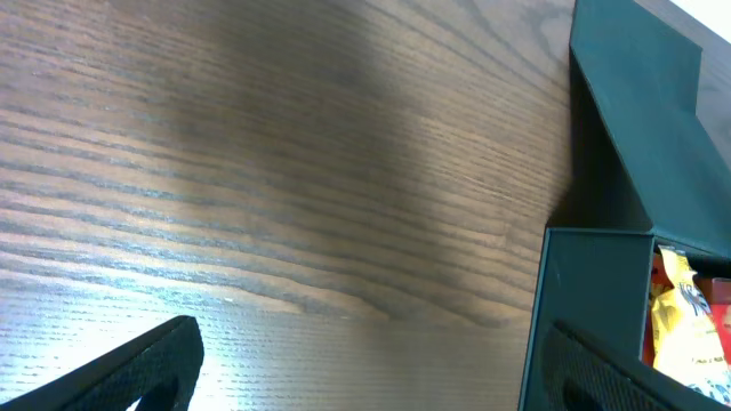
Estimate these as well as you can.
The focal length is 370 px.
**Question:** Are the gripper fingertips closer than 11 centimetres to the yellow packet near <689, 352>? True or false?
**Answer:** False.

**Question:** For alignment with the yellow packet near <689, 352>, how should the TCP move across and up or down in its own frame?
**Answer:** Right by 20.7 centimetres, down by 11.7 centimetres.

